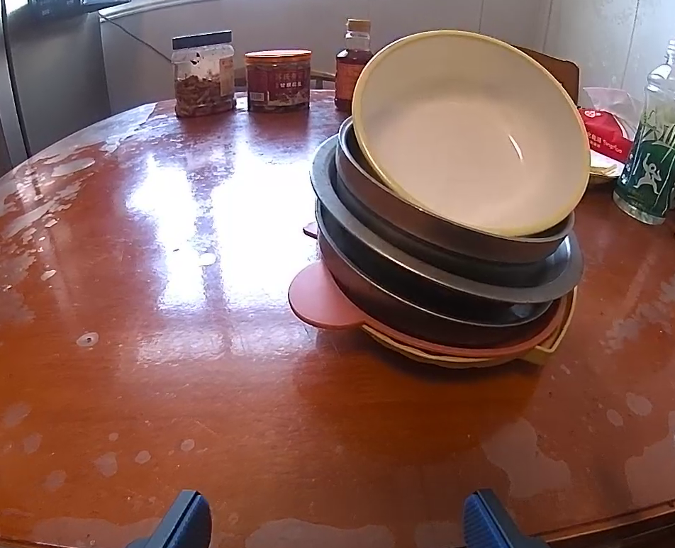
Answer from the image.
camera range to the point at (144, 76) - 130.2 cm.
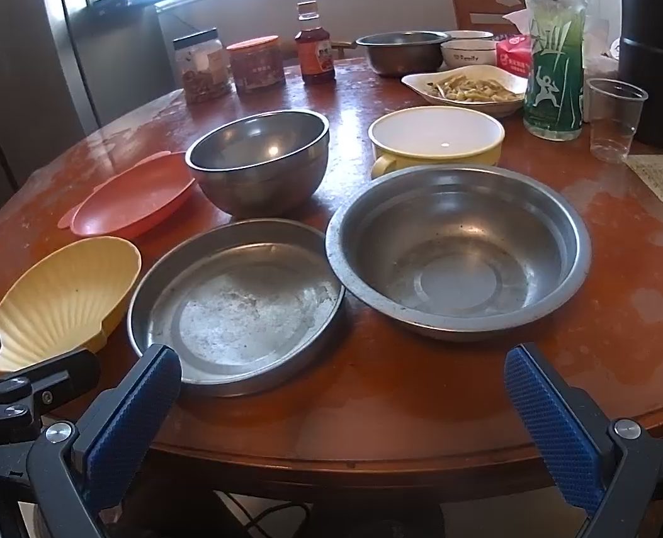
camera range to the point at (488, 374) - 17.8 cm.
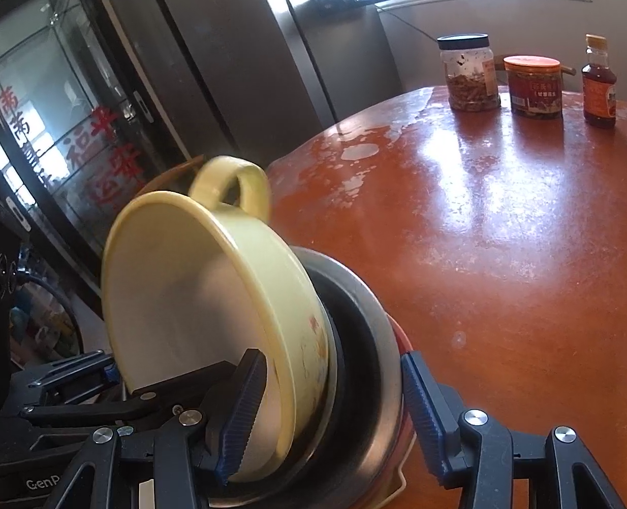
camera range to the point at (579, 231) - 20.3 cm.
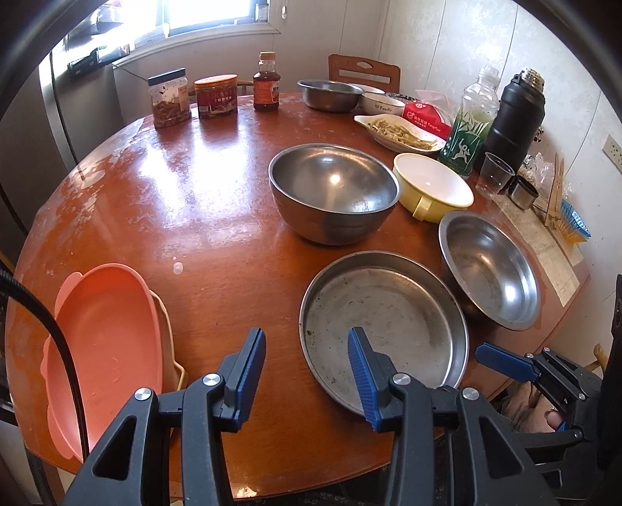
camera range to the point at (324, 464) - 12.0 cm.
